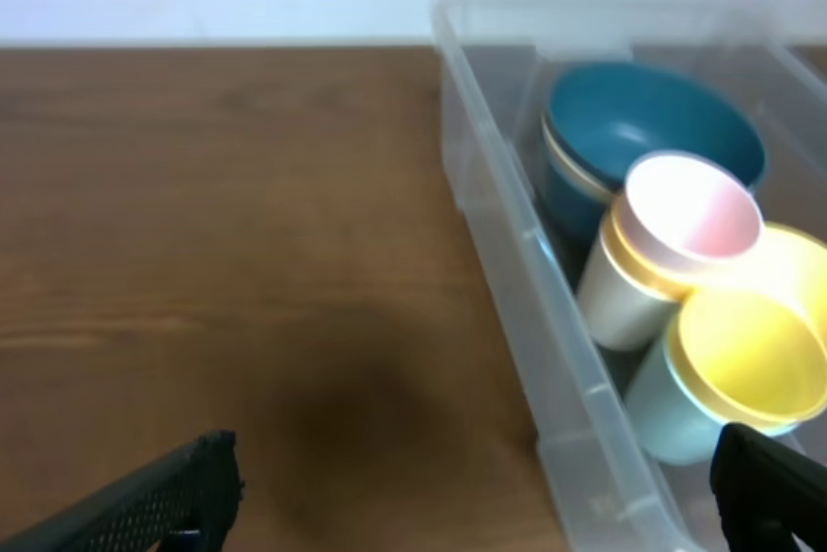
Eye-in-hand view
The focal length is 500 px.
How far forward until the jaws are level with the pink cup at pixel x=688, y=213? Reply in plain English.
Something like 19.4 cm.

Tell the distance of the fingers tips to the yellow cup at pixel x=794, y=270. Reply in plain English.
It's 36.9 cm.

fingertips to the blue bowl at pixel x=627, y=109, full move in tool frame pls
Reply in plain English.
Approximately 13.8 cm right, 1.3 cm up and 37.7 cm forward.

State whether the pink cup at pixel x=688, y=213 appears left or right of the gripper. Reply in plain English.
Right!

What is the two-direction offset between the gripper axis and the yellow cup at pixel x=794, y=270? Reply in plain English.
To center the yellow cup at pixel x=794, y=270 on the tool axis, the gripper moves 24.5 cm right and 8.6 cm down.

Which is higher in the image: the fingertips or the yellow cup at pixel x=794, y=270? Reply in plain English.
In the image, the yellow cup at pixel x=794, y=270 appears higher than the fingertips.

